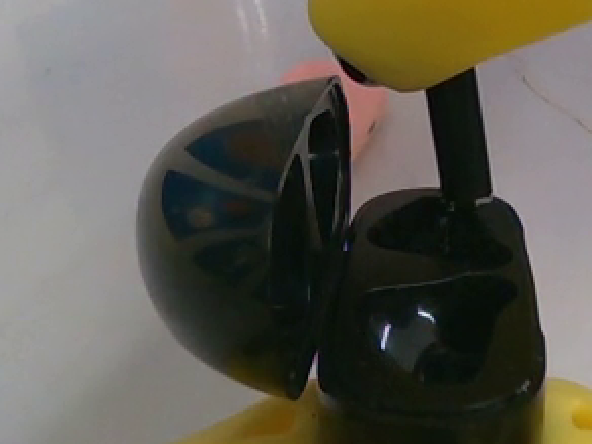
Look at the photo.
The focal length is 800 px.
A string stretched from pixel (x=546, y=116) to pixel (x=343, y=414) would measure 27.6 cm.
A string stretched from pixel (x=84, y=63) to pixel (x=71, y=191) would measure 9.3 cm.
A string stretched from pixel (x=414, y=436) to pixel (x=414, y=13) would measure 3.9 cm.
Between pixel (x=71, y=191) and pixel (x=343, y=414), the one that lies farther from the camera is pixel (x=71, y=191).
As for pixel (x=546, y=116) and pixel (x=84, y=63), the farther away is pixel (x=84, y=63).
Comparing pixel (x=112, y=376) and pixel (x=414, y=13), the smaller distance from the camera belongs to pixel (x=414, y=13).
